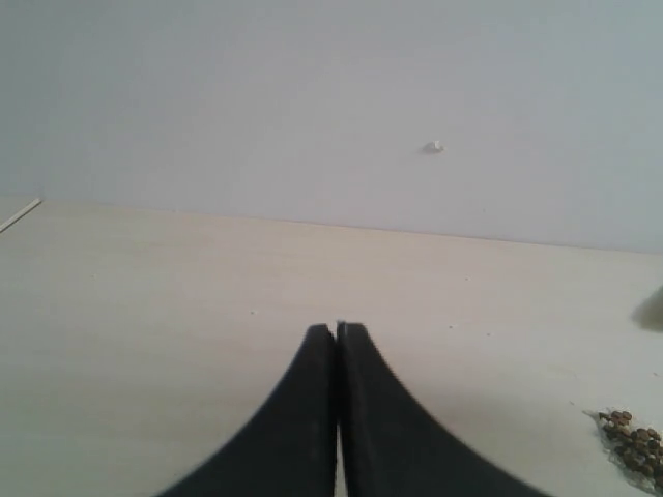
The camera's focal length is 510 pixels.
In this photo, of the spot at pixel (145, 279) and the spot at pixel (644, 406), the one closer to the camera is the spot at pixel (644, 406).
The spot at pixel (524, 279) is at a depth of 0.642 m.
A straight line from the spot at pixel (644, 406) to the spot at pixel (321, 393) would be 0.472 m long.
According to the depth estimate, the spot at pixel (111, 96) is 0.657 m from the camera.
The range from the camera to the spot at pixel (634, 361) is 0.506 m.
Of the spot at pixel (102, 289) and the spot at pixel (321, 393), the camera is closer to the spot at pixel (321, 393).
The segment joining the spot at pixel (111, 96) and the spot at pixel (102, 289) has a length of 0.264 m.
